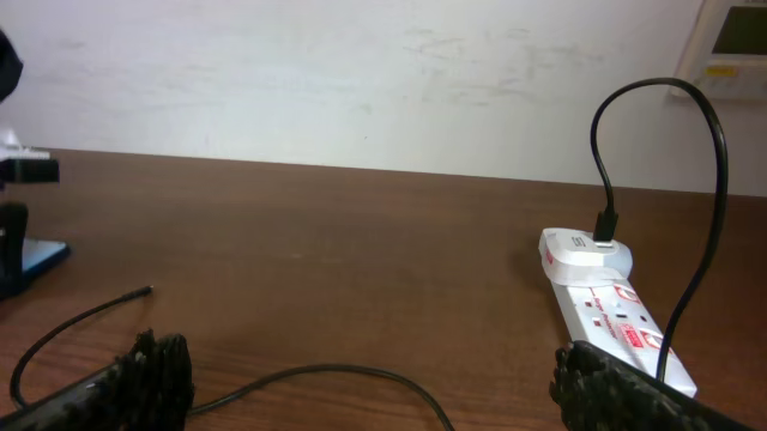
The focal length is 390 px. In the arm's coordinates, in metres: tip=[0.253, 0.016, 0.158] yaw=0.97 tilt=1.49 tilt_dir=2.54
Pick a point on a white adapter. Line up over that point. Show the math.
White adapter: at (587, 268)
Where the gripper would land: below the image
Offset right in the image ~ 0.179 m
Offset up in the image ~ 0.205 m
Image right, in the arm's axes = (cos(yaw), sin(yaw)) = (cos(0.97), sin(0.97)) = (0.565, 0.825)
Image up, in the arm's axes = (-sin(yaw), cos(yaw)) = (-0.825, 0.565)
Move = offset right * image right + offset up * image up = 0.179 * (0.565, 0.825) + 0.205 * (-0.825, 0.565) = (-0.068, 0.263) m
Goal = tip + move = (0.253, 0.016) + (-0.068, 0.263) = (0.185, 0.279) m
Length of the move = sqrt((-0.068)**2 + 0.263**2) = 0.272 m
Already lined up (within 0.02 m)? 0.272 >= 0.02, so no
